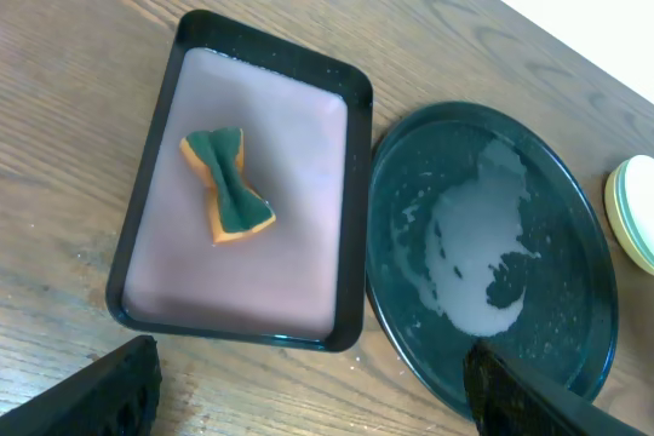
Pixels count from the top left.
The gap from the gripper tips to the sponge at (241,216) is around 22 cm.
The straight-line distance between the gripper tips and the black tray at (208,30) is 34 cm.
